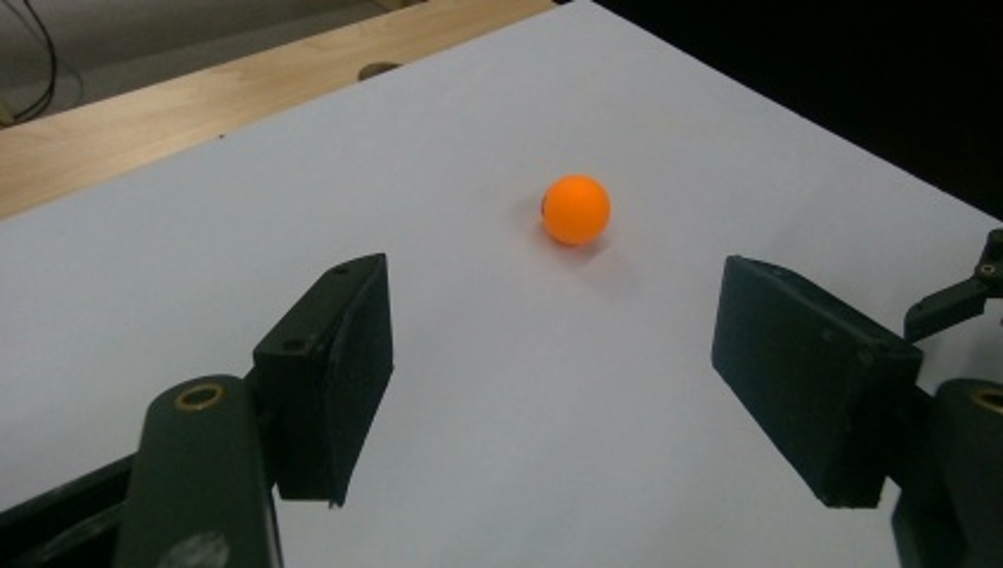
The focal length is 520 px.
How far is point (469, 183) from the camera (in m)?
0.331
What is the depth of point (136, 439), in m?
0.208
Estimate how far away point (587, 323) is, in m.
0.280
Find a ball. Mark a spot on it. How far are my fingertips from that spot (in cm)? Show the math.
Where the fingertips would meet: pixel (547, 293), depth ≈ 11.2 cm
Ball: pixel (576, 209), depth ≈ 28.8 cm
Ahead = object depth − fingertip depth = 28.8 − 11.2 = 17.6 cm
Right of the fingertips ≈ 3.2 cm
Down from the fingertips ≈ -4.4 cm
Distance = √(ahead² + right² + down²) = √(17.6² + 3.2² + (-4.4)²) = 18.4 cm
